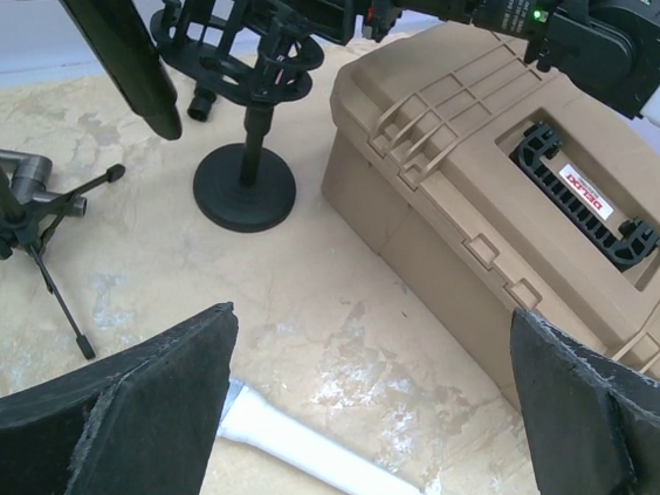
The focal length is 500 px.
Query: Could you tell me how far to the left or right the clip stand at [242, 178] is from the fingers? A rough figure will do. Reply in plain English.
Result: 16 centimeters to the left, approximately.
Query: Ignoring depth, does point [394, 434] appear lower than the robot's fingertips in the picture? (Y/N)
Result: Y.
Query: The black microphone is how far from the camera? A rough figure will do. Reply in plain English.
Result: The black microphone sits about 26 centimeters away.
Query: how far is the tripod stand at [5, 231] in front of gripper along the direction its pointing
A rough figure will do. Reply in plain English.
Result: Around 20 centimeters to go.
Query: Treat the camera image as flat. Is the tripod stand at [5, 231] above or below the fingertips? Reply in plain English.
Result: The tripod stand at [5, 231] appears above the fingertips in the camera image.
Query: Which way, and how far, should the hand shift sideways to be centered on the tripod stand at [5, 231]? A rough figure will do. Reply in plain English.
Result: That's 32 centimeters to the left.
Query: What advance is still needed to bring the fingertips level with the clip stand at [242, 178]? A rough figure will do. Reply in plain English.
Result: About 32 centimeters along the axis.
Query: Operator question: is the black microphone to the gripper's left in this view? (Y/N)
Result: Y
